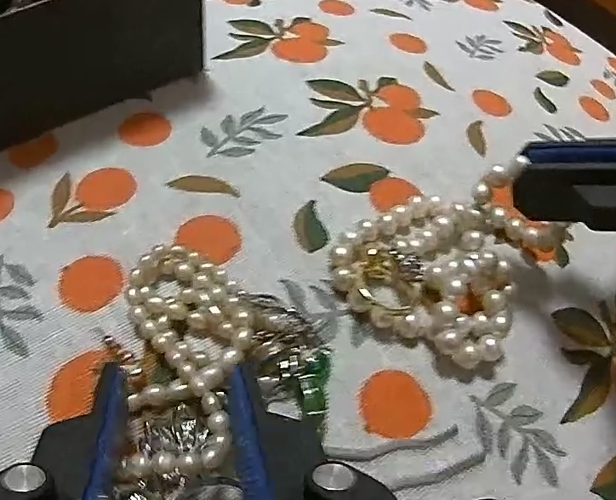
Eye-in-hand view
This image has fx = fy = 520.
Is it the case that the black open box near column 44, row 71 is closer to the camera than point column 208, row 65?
Yep
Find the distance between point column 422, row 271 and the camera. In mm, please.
158 mm
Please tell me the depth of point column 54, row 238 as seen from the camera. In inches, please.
6.1 in
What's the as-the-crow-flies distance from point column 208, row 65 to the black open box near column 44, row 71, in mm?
81 mm
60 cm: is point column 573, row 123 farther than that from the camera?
Nope
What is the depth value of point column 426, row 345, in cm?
15.3 cm
